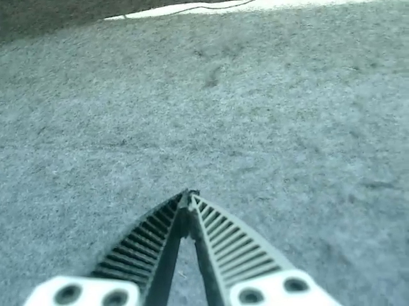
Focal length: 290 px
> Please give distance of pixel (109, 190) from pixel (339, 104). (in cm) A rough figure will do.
Approximately 19 centimetres.
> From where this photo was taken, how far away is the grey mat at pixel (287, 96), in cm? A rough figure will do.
23 centimetres or so.
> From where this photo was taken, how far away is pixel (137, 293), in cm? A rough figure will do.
I'd say 7 centimetres.
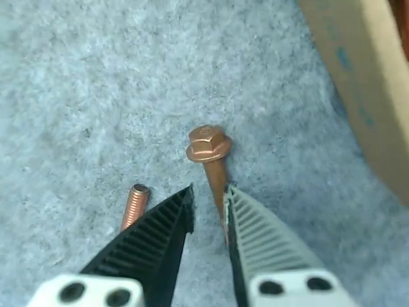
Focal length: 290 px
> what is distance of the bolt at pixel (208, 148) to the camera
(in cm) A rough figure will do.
Somewhere near 12 centimetres.
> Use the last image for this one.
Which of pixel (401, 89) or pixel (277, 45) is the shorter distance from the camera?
Pixel (401, 89) is in front.
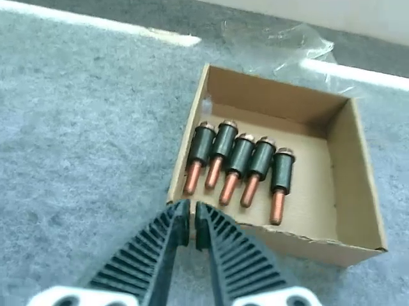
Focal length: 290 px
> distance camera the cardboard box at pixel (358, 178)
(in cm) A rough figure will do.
About 24 centimetres.
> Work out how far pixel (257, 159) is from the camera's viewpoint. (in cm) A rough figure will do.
Close to 26 centimetres.
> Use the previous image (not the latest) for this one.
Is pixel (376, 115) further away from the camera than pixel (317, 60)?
no
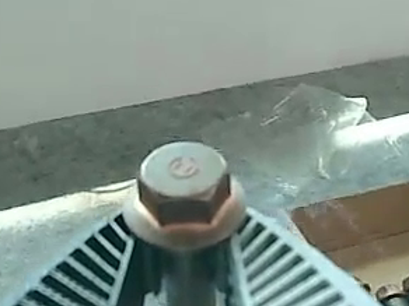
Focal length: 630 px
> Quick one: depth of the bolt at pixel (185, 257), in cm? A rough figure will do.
11 centimetres or so.
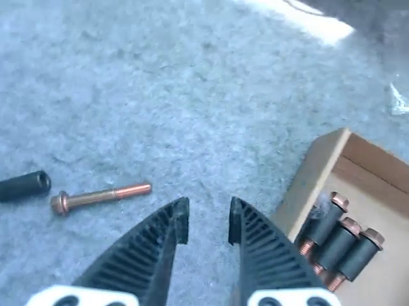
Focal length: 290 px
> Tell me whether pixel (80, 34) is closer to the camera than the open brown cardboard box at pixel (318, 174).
no
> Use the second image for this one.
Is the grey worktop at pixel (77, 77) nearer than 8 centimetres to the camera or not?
no
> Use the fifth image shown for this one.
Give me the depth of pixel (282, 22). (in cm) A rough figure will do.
That's 27 centimetres.
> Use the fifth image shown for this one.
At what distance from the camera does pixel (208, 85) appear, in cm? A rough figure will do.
Maybe 25 centimetres.
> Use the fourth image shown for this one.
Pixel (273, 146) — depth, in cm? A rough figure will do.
About 51 centimetres.
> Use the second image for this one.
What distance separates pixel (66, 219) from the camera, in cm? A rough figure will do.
16 centimetres or so.
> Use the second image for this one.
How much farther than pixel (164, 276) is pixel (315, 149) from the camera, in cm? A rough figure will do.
4 centimetres more distance.
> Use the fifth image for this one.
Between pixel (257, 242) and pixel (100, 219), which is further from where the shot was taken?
Pixel (100, 219) is deeper.
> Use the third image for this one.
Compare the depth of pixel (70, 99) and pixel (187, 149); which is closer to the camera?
Looks like pixel (187, 149).
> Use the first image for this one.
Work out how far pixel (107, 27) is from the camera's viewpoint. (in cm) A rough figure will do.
It's 35 centimetres away.
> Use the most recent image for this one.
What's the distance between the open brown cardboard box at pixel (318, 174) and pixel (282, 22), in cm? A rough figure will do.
Close to 15 centimetres.
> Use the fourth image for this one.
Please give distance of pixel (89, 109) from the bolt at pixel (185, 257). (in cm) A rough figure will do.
approx 44 centimetres
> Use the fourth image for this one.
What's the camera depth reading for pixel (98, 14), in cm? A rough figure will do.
Maybe 49 centimetres.
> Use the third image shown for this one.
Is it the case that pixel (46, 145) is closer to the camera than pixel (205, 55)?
yes
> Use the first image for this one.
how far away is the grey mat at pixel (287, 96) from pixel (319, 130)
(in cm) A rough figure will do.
Around 4 centimetres.
